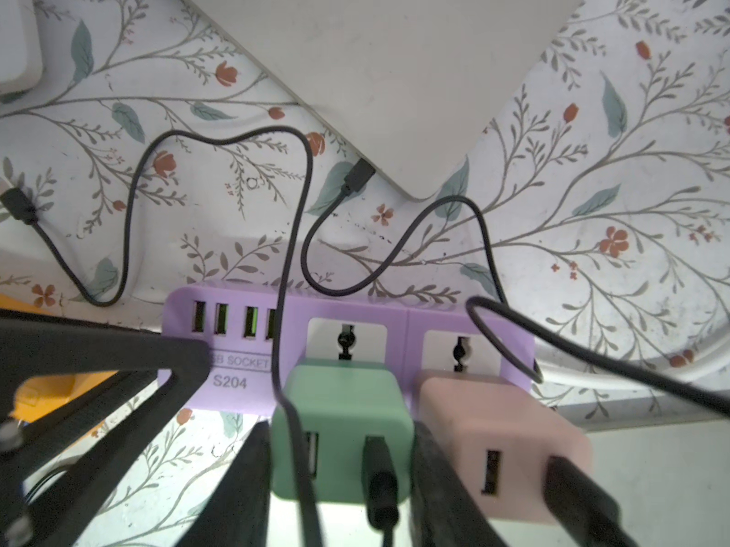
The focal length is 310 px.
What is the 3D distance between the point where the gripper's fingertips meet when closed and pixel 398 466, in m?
0.020

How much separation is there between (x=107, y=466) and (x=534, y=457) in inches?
4.89

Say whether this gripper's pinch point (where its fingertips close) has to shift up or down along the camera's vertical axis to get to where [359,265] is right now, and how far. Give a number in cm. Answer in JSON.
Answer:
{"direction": "up", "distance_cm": 5.3}

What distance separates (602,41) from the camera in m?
0.173

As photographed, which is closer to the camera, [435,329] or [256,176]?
[435,329]

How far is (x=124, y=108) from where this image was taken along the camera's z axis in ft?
0.478

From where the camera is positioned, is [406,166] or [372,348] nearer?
[372,348]

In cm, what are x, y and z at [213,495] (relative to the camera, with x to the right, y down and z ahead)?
(-3.3, 4.5, 6.5)

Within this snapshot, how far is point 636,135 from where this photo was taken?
0.177m

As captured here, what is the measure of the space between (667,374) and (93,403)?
0.275 m

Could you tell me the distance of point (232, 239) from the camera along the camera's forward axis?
154 millimetres

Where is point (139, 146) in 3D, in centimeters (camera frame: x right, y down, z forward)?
(-11.6, -6.1, 14.7)

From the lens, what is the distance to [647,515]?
0.167 m

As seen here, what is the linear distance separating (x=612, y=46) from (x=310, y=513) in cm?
24.2

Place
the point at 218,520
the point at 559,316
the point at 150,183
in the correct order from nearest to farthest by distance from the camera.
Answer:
the point at 218,520 → the point at 150,183 → the point at 559,316

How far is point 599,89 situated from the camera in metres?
0.174

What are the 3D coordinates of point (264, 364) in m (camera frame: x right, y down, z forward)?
(-0.043, 0.036, 0.127)

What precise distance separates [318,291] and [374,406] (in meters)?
0.082

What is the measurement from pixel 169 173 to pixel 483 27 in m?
0.171

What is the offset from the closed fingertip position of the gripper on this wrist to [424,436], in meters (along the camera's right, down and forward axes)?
(0.024, -0.007, -0.008)

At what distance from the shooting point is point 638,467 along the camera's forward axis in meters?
0.167

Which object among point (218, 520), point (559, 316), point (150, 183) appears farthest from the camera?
point (559, 316)

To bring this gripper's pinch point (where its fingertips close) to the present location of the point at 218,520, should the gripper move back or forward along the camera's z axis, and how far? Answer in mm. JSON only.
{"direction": "back", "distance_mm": 37}

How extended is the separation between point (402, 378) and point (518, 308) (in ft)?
0.276

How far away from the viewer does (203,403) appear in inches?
4.94

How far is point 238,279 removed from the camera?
15.5cm
